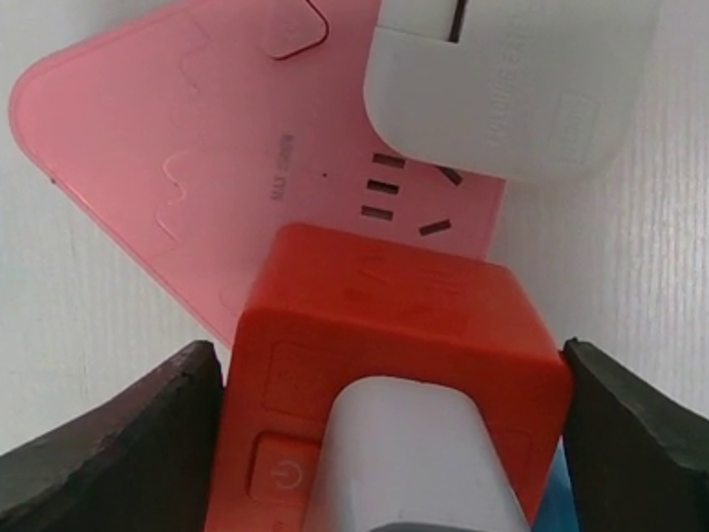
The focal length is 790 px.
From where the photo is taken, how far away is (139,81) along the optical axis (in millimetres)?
182

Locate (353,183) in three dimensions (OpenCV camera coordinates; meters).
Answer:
(0.000, -0.019, 0.182)

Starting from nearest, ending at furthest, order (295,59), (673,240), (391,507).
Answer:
1. (391,507)
2. (295,59)
3. (673,240)

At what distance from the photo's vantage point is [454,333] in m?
0.134

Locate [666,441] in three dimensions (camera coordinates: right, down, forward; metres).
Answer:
(0.037, 0.021, 0.091)

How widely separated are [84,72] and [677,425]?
14.7 cm

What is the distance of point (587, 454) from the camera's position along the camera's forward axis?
0.124m

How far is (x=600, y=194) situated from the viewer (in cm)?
20.7

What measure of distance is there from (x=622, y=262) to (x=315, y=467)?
0.114 meters

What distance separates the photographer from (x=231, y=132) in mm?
184

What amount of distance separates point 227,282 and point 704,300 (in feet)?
0.413

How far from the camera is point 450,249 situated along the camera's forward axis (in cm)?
18.3

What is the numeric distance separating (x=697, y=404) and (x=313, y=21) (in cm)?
14.5

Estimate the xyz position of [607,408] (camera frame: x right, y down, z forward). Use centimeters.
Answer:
(3.6, 2.0, 11.1)

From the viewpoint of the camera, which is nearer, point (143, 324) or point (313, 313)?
point (313, 313)

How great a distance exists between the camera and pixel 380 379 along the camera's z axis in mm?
132

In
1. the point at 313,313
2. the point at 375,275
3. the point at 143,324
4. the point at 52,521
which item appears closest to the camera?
the point at 52,521

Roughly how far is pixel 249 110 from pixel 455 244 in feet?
0.185

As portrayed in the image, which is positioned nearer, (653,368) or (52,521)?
(52,521)

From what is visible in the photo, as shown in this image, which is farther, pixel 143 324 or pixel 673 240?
pixel 143 324

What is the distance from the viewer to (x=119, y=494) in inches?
3.68

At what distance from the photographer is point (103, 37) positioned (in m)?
0.180

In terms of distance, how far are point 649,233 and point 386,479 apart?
0.132m
